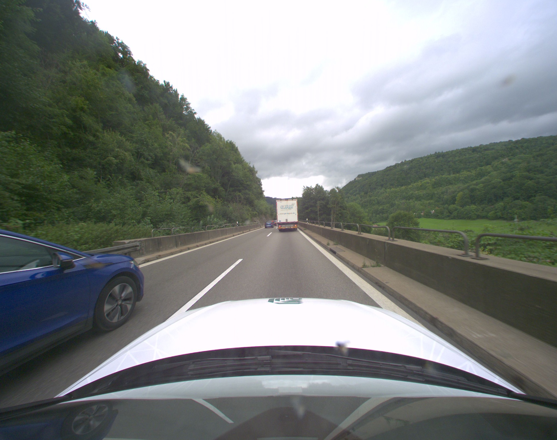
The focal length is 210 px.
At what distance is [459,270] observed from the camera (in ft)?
10.8

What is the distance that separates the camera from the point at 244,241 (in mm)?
15740

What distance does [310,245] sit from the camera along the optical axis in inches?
470

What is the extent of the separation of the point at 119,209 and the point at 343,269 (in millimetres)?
13368

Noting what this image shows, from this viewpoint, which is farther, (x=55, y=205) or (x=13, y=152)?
(x=55, y=205)

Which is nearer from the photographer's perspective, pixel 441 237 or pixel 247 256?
pixel 247 256

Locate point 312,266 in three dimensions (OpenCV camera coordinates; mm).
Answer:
(944, 1501, 6642)

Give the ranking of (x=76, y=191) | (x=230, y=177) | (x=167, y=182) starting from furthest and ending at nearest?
(x=230, y=177) → (x=167, y=182) → (x=76, y=191)

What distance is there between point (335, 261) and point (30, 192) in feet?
38.2

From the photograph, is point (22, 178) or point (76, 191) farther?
point (76, 191)

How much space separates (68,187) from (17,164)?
2.80 m

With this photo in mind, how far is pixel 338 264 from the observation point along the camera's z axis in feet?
22.2

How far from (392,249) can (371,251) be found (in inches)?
55.9

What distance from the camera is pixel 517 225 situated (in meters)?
9.57

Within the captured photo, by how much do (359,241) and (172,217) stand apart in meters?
14.6

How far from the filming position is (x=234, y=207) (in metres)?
41.6

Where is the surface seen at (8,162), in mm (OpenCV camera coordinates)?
(-9601, -1942, 7307)

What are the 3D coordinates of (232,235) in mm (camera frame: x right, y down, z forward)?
(-5046, 1693, 21130)

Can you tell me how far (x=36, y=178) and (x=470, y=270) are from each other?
1365 cm

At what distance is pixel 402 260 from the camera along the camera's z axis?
495 cm

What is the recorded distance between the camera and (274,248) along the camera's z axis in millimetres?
11141

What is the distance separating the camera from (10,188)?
7.25 m

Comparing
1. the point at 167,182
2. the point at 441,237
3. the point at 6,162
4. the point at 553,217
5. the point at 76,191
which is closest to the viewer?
the point at 6,162
